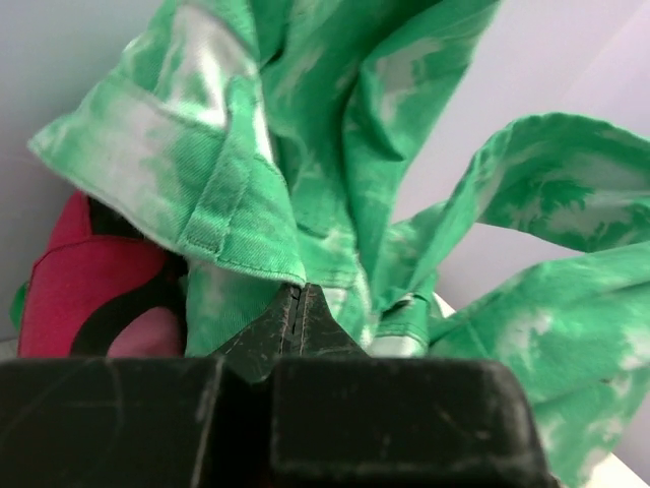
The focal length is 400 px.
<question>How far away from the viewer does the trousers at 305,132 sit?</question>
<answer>Maybe 21.2 centimeters.</answer>
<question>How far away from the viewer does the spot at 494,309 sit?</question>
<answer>Maybe 24.4 centimeters.</answer>
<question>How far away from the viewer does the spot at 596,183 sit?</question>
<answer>Maybe 30.4 centimeters.</answer>
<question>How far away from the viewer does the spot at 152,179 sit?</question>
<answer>Maybe 13.0 centimeters.</answer>
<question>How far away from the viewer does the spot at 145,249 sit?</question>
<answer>Maybe 17.1 centimeters.</answer>
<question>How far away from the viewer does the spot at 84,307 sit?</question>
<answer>Maybe 14.5 centimeters.</answer>
